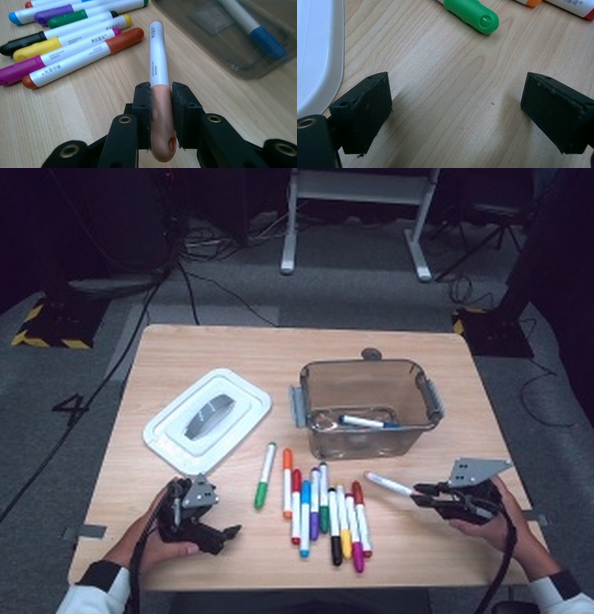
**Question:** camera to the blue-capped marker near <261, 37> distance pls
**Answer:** About 18.1cm

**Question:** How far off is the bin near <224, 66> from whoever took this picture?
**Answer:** About 17.7cm

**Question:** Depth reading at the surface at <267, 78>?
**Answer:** About 17.1cm

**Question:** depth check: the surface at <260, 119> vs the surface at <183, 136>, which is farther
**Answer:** The surface at <260, 119>

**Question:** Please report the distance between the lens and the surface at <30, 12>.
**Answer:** About 19.1cm

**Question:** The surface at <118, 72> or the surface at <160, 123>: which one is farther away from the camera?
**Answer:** The surface at <118, 72>

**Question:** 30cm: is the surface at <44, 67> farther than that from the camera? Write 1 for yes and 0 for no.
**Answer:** 0

